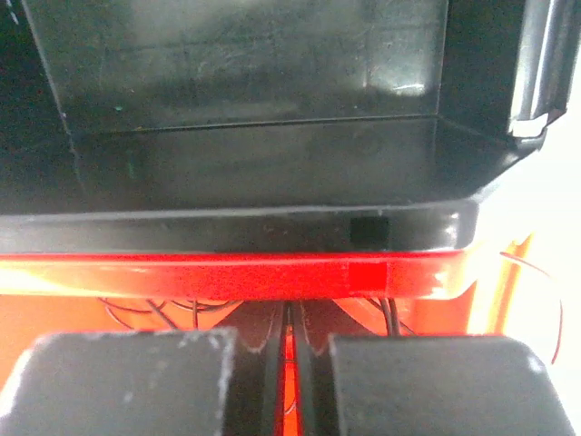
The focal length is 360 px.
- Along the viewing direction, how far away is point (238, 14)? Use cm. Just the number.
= 11.6
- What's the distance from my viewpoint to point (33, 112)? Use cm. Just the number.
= 12.6
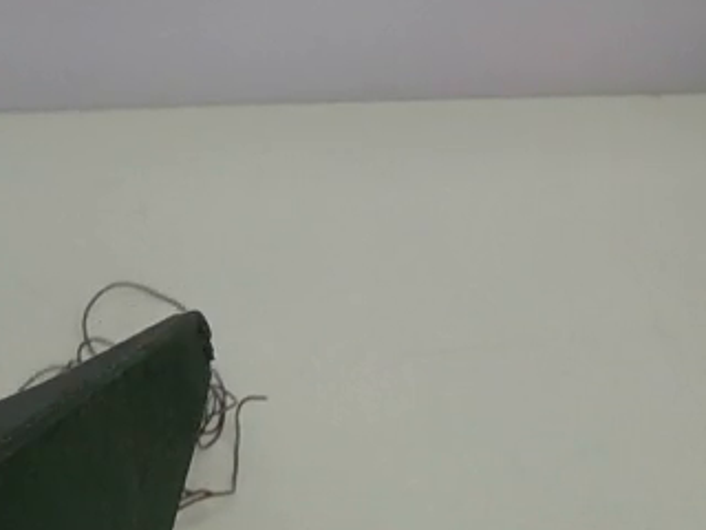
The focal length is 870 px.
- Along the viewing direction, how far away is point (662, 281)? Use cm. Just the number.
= 62.1
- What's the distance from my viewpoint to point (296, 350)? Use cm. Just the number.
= 56.4
